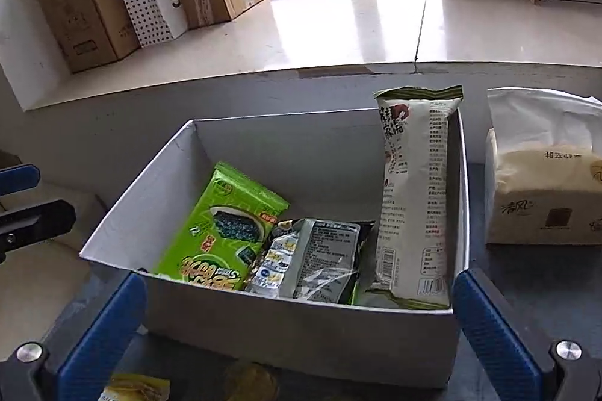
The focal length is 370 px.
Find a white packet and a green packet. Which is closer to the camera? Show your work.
White packet: pixel (410, 248), depth ≈ 27.4 cm
Green packet: pixel (217, 245), depth ≈ 31.5 cm
Comparison: 27.4 < 31.5
Closer to the camera: white packet
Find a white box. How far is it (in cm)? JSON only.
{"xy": [320, 159], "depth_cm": 37.8}
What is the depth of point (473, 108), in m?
0.377
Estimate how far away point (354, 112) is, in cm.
33.9
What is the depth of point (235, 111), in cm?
50.6
